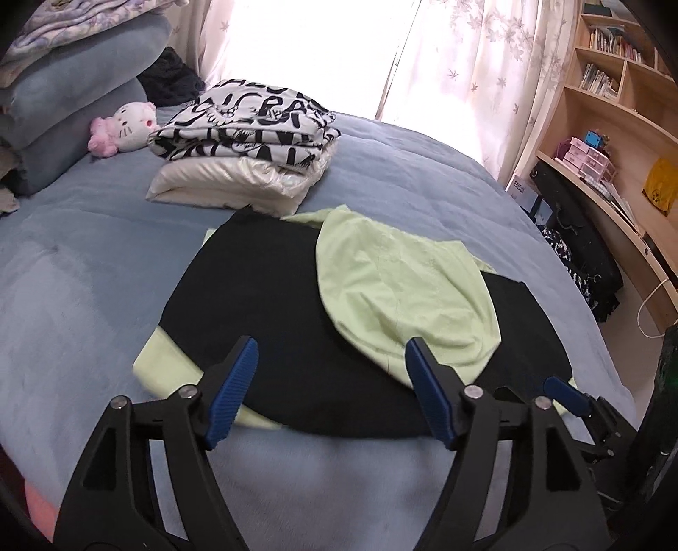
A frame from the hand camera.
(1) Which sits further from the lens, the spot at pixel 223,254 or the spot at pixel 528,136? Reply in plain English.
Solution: The spot at pixel 528,136 is further.
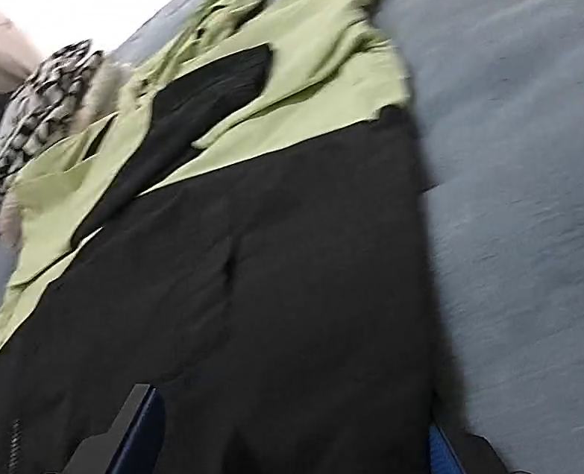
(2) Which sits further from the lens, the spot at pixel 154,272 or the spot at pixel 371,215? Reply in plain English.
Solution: The spot at pixel 154,272 is further.
